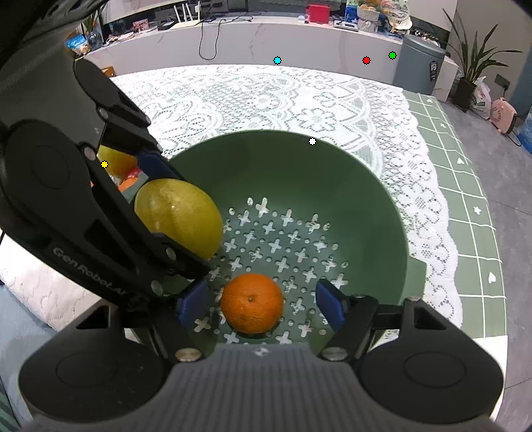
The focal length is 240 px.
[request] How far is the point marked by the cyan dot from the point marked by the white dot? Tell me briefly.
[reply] Close to 145.2 centimetres.
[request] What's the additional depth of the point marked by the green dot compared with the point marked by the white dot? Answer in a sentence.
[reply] My estimate is 85.9 centimetres.
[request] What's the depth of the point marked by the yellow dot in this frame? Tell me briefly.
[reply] Depth: 25.3 centimetres.
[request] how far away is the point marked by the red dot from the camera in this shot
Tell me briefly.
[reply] Depth: 114.9 centimetres.
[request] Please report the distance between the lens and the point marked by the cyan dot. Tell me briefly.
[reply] Roughly 130.0 centimetres from the viewpoint.
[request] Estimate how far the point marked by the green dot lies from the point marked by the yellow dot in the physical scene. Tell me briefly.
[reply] About 154.4 centimetres.
